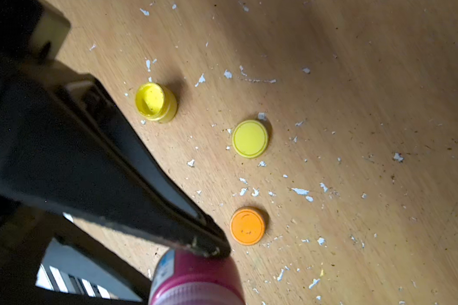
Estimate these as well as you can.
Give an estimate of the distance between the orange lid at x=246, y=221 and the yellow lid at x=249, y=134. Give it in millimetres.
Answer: 75 mm
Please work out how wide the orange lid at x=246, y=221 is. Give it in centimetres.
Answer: 3.2 cm
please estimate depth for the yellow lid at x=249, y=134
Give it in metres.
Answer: 0.265 m
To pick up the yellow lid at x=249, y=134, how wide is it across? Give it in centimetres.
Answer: 3.2 cm
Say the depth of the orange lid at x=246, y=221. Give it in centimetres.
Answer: 27.1 cm
